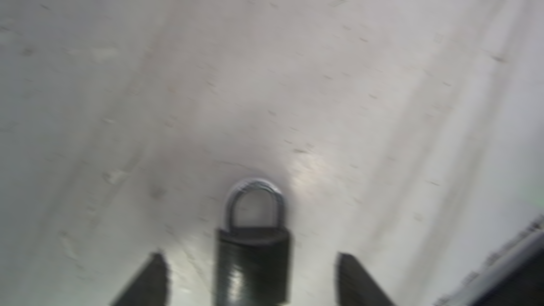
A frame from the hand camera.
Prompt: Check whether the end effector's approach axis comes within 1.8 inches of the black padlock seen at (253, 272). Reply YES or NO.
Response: YES

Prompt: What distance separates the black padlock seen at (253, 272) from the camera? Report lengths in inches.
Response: 5 inches, roughly.

